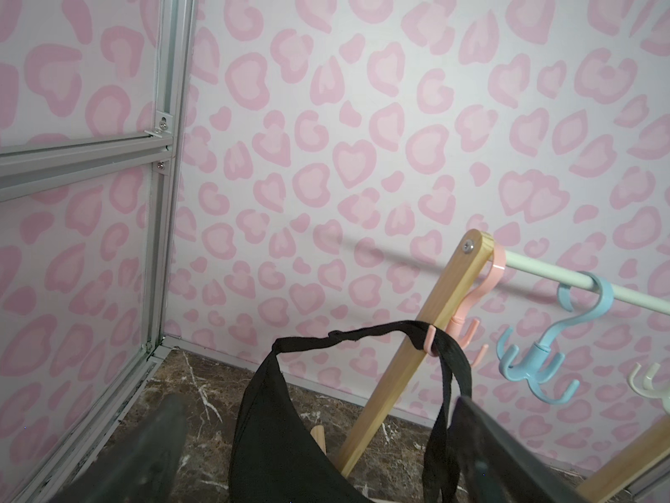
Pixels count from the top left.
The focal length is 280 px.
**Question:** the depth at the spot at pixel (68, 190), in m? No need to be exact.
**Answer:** 0.31

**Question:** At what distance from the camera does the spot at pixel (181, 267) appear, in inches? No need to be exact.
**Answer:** 22

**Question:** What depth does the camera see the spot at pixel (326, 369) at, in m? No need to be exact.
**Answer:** 0.65

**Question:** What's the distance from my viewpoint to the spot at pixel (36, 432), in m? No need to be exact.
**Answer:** 0.37

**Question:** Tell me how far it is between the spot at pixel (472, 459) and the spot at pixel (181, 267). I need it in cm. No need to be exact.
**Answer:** 58

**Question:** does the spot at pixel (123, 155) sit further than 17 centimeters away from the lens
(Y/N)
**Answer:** Y

